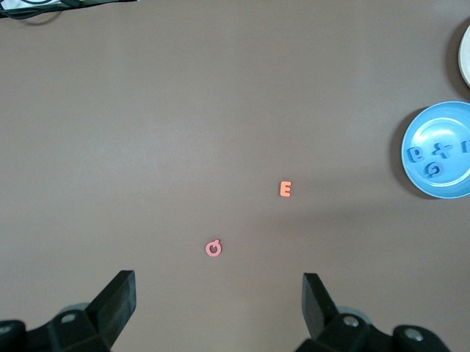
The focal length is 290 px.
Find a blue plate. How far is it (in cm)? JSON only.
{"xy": [436, 139], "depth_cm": 59.4}
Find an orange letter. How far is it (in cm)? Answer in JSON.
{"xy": [284, 192], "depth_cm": 60.7}
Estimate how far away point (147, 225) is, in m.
0.625
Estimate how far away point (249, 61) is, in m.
0.601
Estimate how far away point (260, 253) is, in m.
0.622
